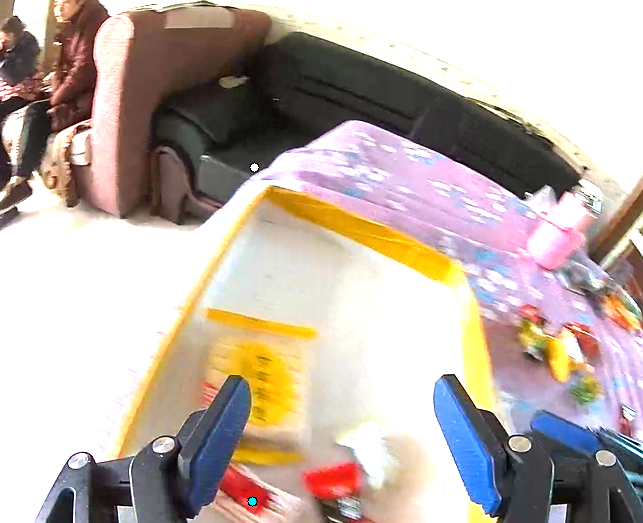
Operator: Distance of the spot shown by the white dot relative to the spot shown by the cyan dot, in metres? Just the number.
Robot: 1.109
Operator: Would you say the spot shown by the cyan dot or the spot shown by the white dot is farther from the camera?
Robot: spot shown by the white dot
